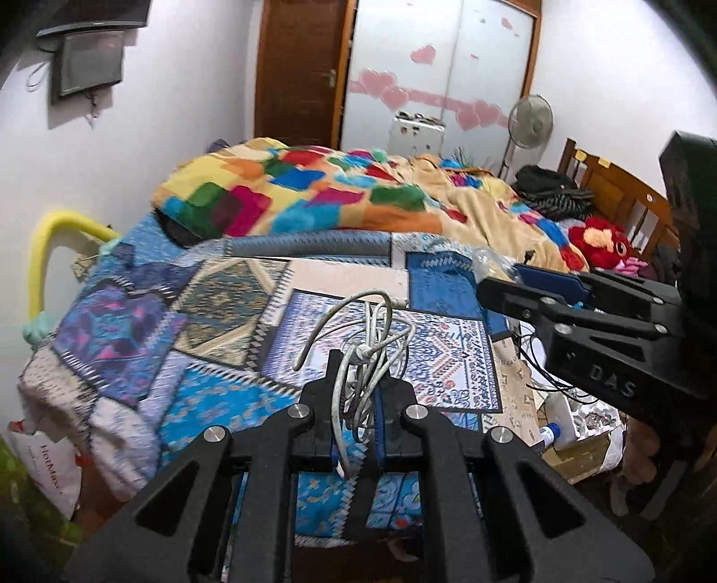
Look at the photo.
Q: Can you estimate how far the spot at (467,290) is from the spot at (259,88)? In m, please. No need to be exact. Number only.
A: 2.80
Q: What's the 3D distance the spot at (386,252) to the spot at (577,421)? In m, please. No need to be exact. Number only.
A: 0.53
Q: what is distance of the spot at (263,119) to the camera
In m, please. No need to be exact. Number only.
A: 2.30
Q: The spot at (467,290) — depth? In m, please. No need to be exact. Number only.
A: 0.49
